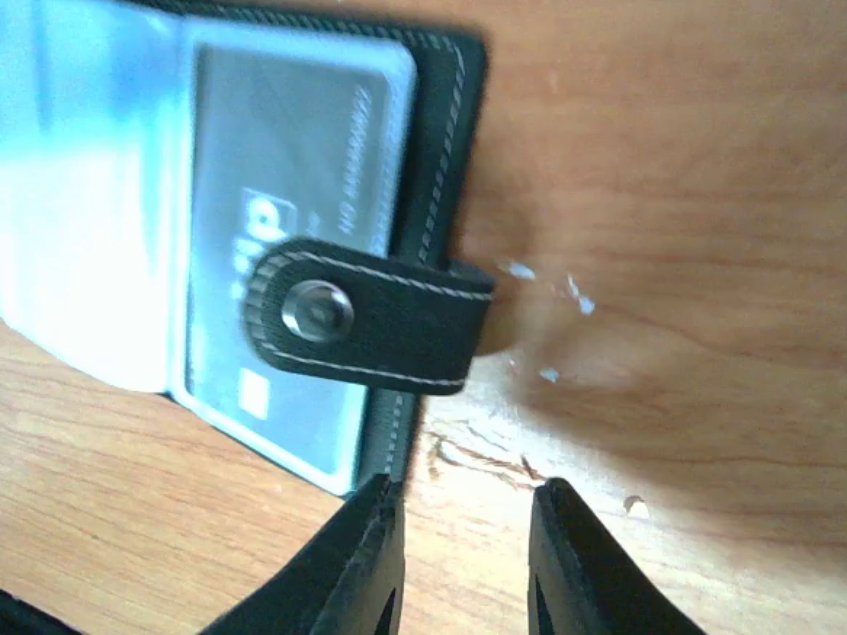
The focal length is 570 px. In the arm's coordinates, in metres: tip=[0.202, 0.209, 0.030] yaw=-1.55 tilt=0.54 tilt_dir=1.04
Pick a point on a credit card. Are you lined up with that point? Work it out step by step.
Credit card: at (301, 112)
Going straight down, the gripper lands at: (523, 446)
Offset right in the image ~ -0.044 m
Offset up in the image ~ 0.066 m
Image right, in the arm's axes = (cos(yaw), sin(yaw)) = (cos(-1.55), sin(-1.55)) = (0.021, -1.000)
Image up, in the arm's axes = (-sin(yaw), cos(yaw)) = (1.000, 0.021)
Move = offset right * image right + offset up * image up = -0.044 * (0.021, -1.000) + 0.066 * (1.000, 0.021) = (0.065, 0.045) m
New position = tip + move = (0.202, 0.209) + (0.065, 0.045) = (0.267, 0.254) m
Distance to move = sqrt(0.065**2 + 0.045**2) = 0.079 m
Lined up (within 0.02 m)? 0.079 >= 0.02, so no
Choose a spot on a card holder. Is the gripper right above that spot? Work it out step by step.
Card holder: at (417, 302)
Going straight down, the gripper lands at: (523, 446)
Offset right in the image ~ -0.010 m
Offset up in the image ~ 0.033 m
Image right, in the arm's axes = (cos(yaw), sin(yaw)) = (cos(-1.55), sin(-1.55)) = (0.021, -1.000)
Image up, in the arm's axes = (-sin(yaw), cos(yaw)) = (1.000, 0.021)
Move = offset right * image right + offset up * image up = -0.010 * (0.021, -1.000) + 0.033 * (1.000, 0.021) = (0.033, 0.011) m
New position = tip + move = (0.202, 0.209) + (0.033, 0.011) = (0.235, 0.220) m
Distance to move = sqrt(0.033**2 + 0.011**2) = 0.035 m
Lined up (within 0.02 m)? 0.035 >= 0.02, so no
